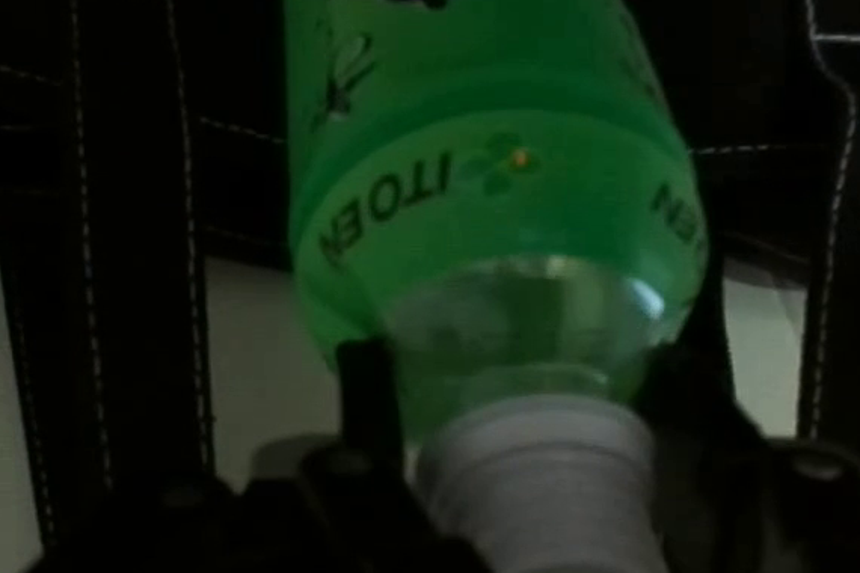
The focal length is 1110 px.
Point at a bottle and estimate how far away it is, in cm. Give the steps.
Location: (492, 213)
Opposite edges: (292, 206), (696, 192)
Size in pixels = √((696 − 292)² + (206 − 192)²) = 404 px
Actual size ≈ 6.2 cm
Distance = focal length × actual size / size in pixels = 1110 × 6.2 / 404 = 17.0 cm
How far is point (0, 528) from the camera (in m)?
0.30
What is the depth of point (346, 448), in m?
0.13
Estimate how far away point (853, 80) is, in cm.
31.2
